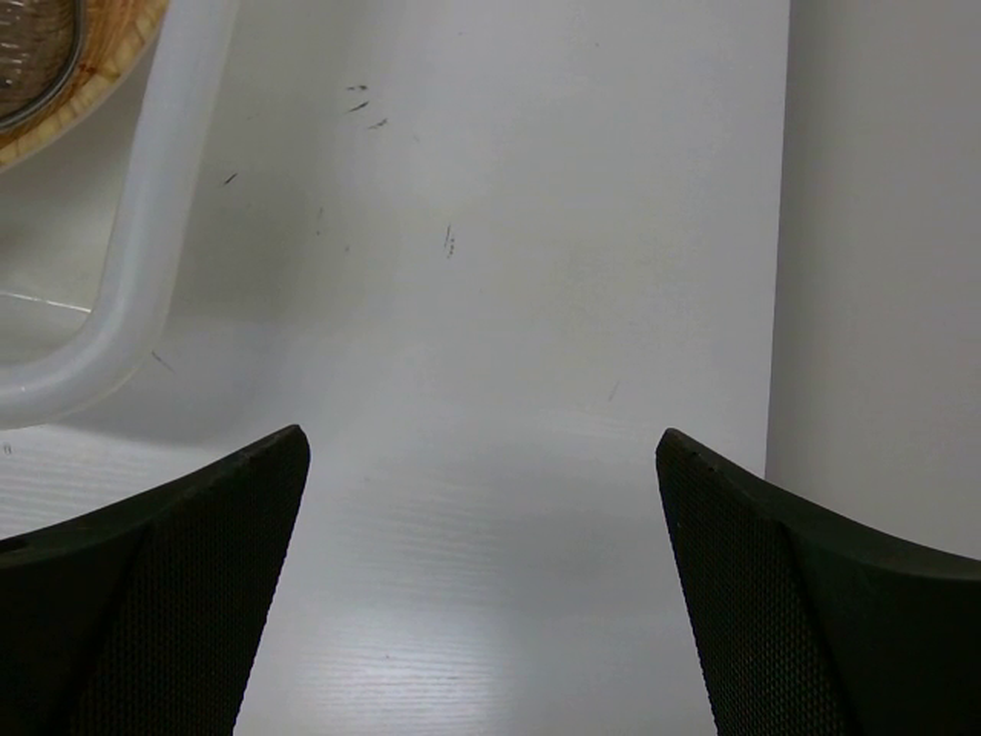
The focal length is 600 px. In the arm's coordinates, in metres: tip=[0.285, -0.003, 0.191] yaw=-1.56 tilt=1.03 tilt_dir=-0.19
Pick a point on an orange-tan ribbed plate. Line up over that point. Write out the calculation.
Orange-tan ribbed plate: pixel (120, 26)
Where the gripper would land: (387, 439)
Gap right in the picture ≈ -0.130 m
Gap up in the picture ≈ 0.184 m
Picture right, in the arm's axes = (cos(yaw), sin(yaw)) = (cos(-1.56), sin(-1.56)) = (0.011, -1.000)
Picture up, in the arm's axes = (-sin(yaw), cos(yaw)) = (1.000, 0.011)
Move = gap right × picture right + gap up × picture up = -0.130 × (0.011, -1.000) + 0.184 × (1.000, 0.011) = (0.183, 0.132) m
New position = tip + move = (0.285, -0.003) + (0.183, 0.132) = (0.468, 0.129) m
Distance to move = √(0.183² + 0.132²) = 0.226 m
Already lined up (within 0.02 m)? 0.226 ≥ 0.02, so no
